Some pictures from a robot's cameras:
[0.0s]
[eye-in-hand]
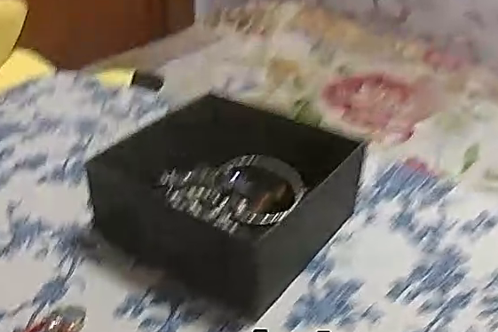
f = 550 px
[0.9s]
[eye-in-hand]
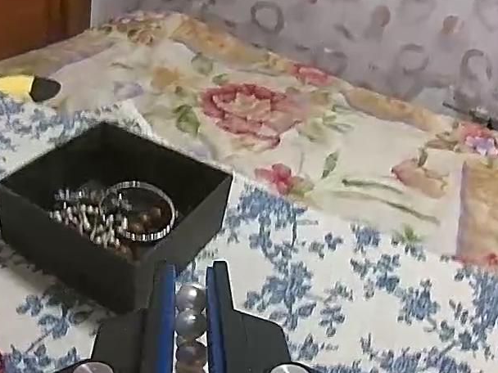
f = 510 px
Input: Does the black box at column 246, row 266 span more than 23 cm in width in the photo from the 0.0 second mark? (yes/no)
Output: no
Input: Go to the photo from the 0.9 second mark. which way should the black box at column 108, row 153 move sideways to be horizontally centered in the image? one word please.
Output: right
